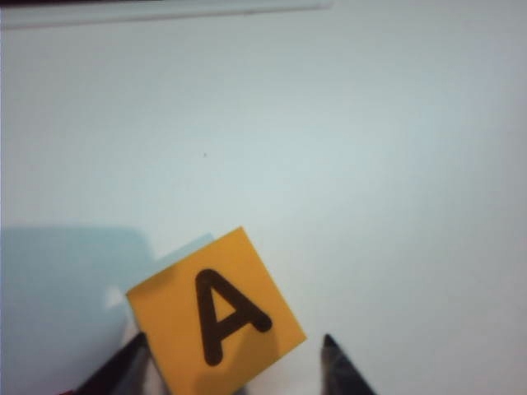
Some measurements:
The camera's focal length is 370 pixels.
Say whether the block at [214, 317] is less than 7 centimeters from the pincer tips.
Yes.
